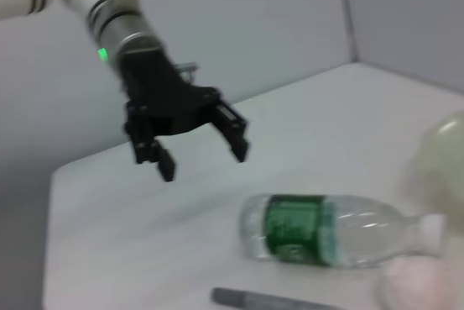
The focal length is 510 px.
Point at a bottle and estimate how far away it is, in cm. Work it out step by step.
Pixel: (328, 230)
Endpoints: (241, 230), (444, 233)
Apparent span = sqrt((444 - 241)**2 + (233 - 230)**2) = 203 px
Real span ~ 17.4 cm
Distance = focal length * real span / apparent span = 510 * 17.4 / 203 = 43.7 cm
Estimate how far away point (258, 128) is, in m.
0.808
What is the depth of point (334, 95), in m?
0.850
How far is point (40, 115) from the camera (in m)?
0.869
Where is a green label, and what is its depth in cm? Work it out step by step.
Pixel: (299, 229)
Endpoints: (264, 229), (332, 230)
Apparent span = sqrt((332 - 264)**2 + (230 - 229)**2) = 68 px
Real span ~ 6.1 cm
Distance = focal length * real span / apparent span = 510 * 6.1 / 68 = 45.8 cm
